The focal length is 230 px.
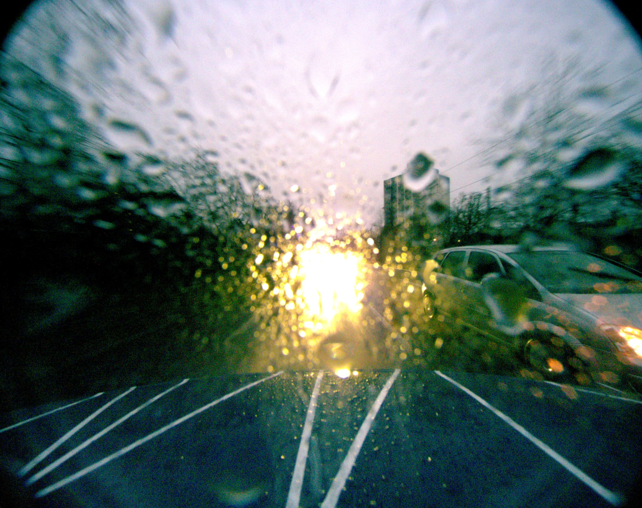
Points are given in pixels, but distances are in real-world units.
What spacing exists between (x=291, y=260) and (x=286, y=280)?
22712 mm

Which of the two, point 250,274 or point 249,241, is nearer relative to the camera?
point 250,274

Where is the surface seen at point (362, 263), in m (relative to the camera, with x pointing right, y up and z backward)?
(5.70, -0.96, -32.20)

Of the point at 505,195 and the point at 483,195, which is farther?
the point at 483,195

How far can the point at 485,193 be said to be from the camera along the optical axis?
4113 cm

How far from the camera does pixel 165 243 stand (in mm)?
13559

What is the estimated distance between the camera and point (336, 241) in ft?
221

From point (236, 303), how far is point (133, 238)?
733 cm

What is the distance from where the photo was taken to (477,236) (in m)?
46.9

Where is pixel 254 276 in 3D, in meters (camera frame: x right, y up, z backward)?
(-4.38, -1.26, -14.58)

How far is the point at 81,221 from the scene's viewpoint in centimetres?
857

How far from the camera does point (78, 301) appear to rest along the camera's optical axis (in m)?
3.55

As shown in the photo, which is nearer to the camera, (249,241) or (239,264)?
(239,264)

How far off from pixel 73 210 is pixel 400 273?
51.0ft

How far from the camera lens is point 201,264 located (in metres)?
11.7

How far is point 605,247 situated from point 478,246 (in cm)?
1851

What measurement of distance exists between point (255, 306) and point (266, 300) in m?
1.05

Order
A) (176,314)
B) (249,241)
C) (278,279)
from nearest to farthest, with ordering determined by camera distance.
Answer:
1. (176,314)
2. (278,279)
3. (249,241)

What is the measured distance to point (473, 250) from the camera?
43.5 meters

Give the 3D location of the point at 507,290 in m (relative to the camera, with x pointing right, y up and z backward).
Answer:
(2.72, -0.50, -3.31)

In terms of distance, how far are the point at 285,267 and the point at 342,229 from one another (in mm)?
35612

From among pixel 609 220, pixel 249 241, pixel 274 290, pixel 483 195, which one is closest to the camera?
pixel 274 290

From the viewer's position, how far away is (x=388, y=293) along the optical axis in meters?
8.71
